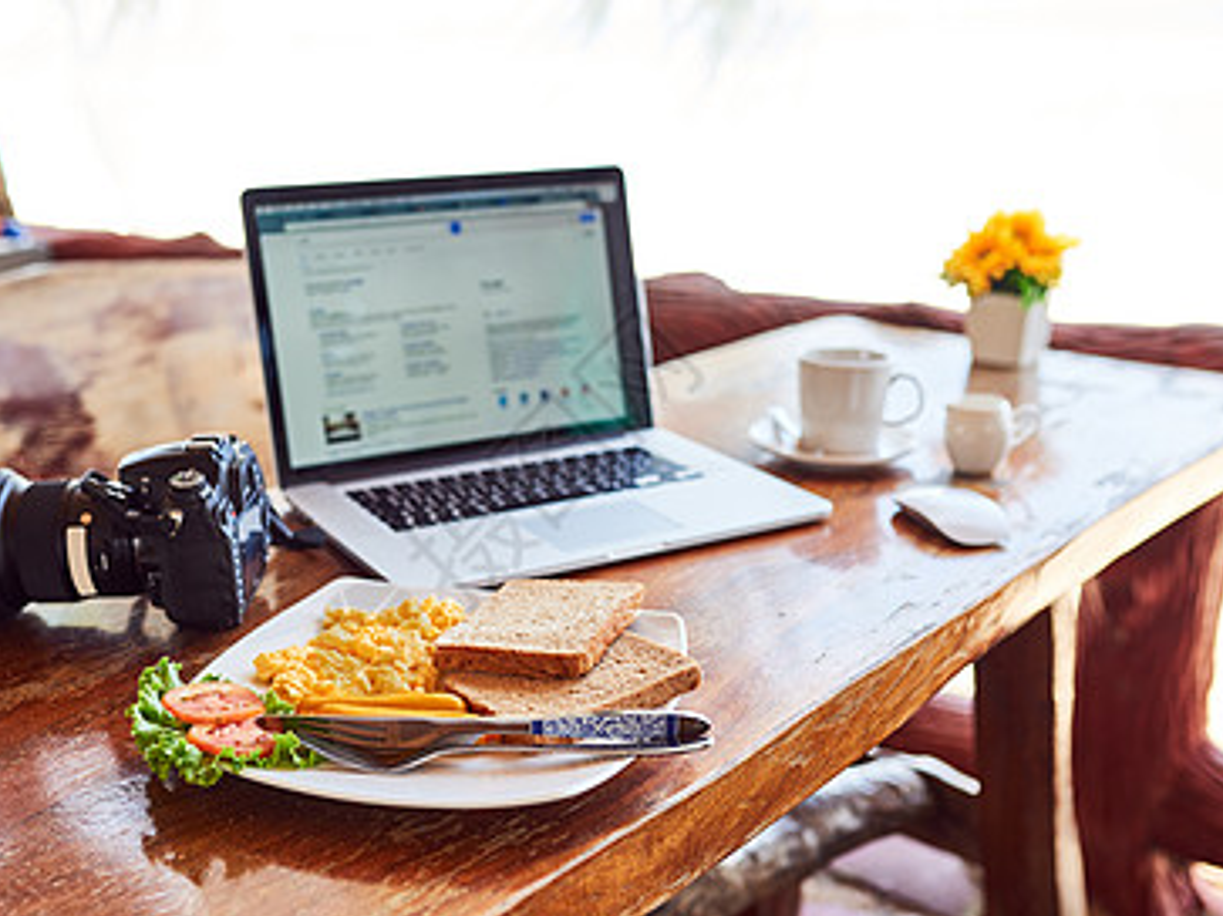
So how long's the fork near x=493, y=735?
219 millimetres
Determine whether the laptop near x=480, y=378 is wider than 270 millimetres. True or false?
true
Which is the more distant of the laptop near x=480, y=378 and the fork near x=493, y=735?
the laptop
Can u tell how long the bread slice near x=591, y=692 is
132 millimetres
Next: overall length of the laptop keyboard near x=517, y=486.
232 millimetres
